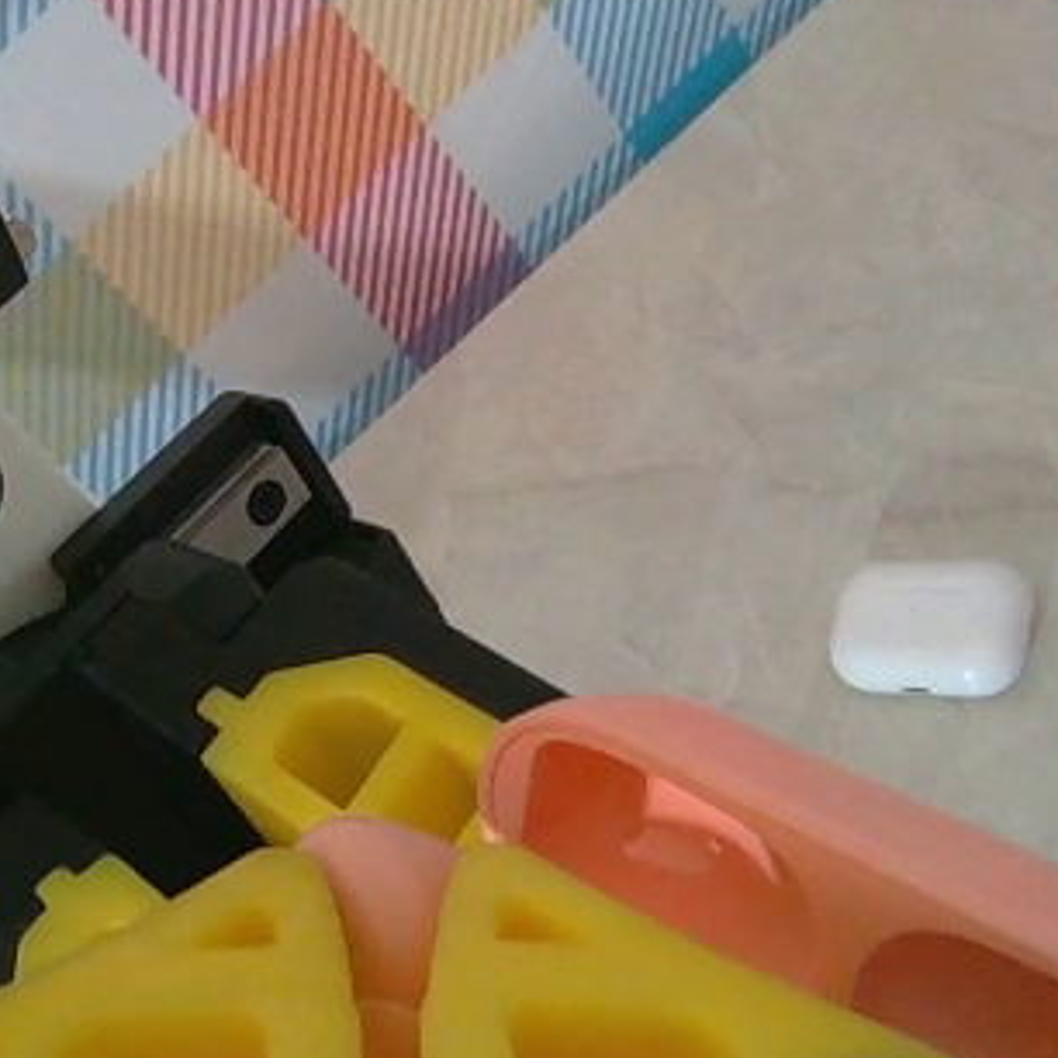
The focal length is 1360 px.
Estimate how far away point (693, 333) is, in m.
0.600
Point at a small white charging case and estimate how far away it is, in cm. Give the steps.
Location: (924, 627)
Edge pixels: (834, 629), (1028, 629)
Size in pixels = 1028 - 834 = 194 px
Actual size ~ 5.6 cm
Depth = focal length * actual size / size in pixels = 1360 * 5.6 / 194 = 39.3 cm
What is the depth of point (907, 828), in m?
0.084
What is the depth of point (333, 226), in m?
0.716
